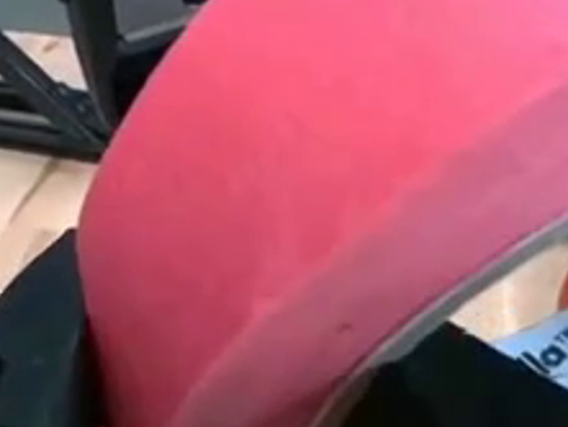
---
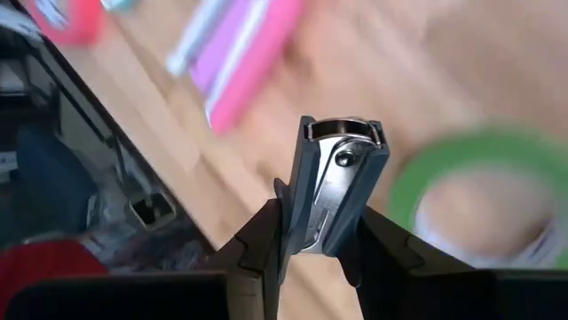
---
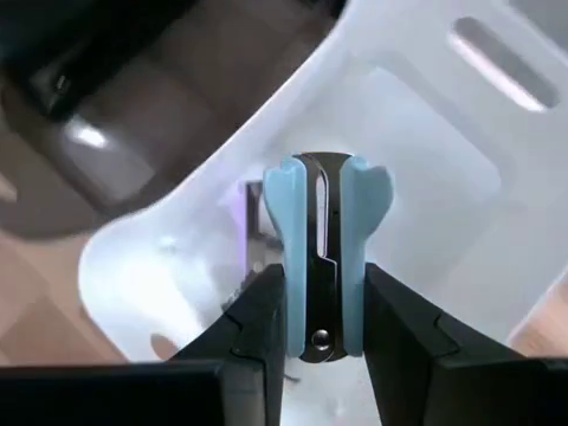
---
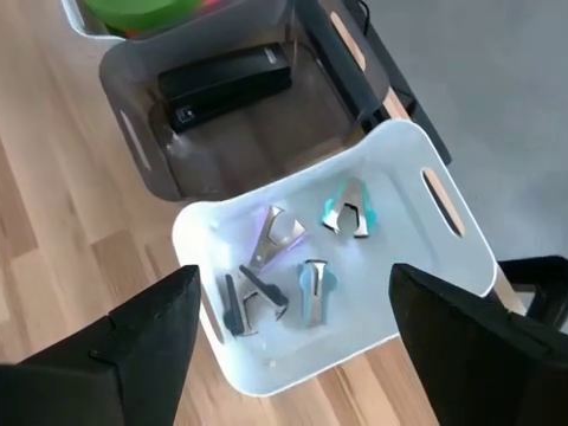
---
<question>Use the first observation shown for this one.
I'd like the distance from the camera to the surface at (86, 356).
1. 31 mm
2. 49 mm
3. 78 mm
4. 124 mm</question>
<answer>3</answer>
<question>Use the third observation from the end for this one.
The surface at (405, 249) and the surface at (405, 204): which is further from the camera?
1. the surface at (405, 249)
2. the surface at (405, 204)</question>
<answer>2</answer>
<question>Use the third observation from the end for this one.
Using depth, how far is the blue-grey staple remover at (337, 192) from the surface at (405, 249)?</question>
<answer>21 mm</answer>
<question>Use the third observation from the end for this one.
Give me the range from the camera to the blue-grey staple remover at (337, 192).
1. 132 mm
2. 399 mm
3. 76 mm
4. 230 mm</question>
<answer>3</answer>
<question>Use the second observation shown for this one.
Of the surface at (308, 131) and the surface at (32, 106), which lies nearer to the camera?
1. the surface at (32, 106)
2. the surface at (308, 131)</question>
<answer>2</answer>
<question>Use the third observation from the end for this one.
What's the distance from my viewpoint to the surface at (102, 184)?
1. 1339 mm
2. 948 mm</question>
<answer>1</answer>
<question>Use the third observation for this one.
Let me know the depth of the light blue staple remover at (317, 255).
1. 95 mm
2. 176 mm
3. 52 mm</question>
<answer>1</answer>
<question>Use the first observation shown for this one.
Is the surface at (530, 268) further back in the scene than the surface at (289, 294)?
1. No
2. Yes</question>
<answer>2</answer>
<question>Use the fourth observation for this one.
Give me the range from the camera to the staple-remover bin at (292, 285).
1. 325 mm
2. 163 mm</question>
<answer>1</answer>
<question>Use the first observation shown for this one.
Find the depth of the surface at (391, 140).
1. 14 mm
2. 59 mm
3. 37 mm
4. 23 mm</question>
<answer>2</answer>
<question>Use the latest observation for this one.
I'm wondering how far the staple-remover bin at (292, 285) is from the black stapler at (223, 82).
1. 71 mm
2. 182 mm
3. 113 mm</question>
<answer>2</answer>
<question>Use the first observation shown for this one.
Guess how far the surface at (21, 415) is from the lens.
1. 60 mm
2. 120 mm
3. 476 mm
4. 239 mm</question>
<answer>1</answer>
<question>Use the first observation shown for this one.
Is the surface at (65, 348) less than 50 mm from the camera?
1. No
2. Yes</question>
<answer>1</answer>
